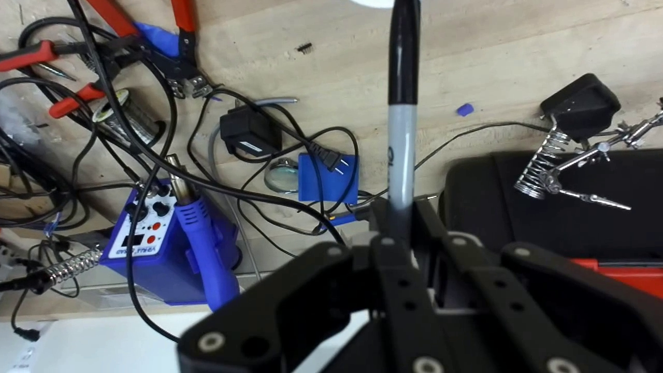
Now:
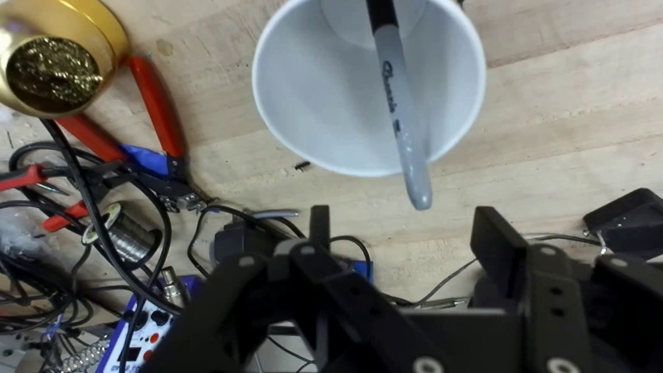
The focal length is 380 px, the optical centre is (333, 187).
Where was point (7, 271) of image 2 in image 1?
[11, 160]
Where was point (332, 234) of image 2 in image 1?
[326, 125]
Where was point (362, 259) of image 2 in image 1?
[352, 153]
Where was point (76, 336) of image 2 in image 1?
[66, 250]
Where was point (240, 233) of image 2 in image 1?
[244, 115]
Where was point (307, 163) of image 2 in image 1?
[309, 45]
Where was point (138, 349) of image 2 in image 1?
[141, 235]
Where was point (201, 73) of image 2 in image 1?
out of view
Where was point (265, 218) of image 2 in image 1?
[266, 105]
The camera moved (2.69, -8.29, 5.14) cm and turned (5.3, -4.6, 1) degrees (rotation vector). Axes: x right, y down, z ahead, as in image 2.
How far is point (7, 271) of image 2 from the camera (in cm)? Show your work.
Same point in image 1: (11, 160)
Lens distortion: small
With the camera's turn undone = (11, 160) rotated by (-5.3, 4.6, -1) degrees = (61, 201)
Disparity in y = 201 - 271 = -70 px
Pixels from centre = 201 - 187 = 14 px
Depth = (focal length · move down - pixels from centre · move ahead) / disparity = (380 · (-8.29) - 14 · 5.14) / (-70) = (-3150.2 - 71.96) / (-70) = -3222.16 / (-70) = 46.0 cm
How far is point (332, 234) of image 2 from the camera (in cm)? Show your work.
Same point in image 1: (326, 125)
Lens distortion: small
With the camera's turn undone = (326, 125) rotated by (-5.3, 4.6, -1) degrees = (356, 160)
Disparity in y = 160 - 234 = -74 px
Pixels from centre = 160 - 187 = -27 px
Depth = (focal length · move down - pixels from centre · move ahead) / disparity = (380 · (-8.29) - (-27) · 5.14) / (-74) = (-3150.2 - (-138.78)) / (-74) = -3011.42 / (-74) = 40.7 cm
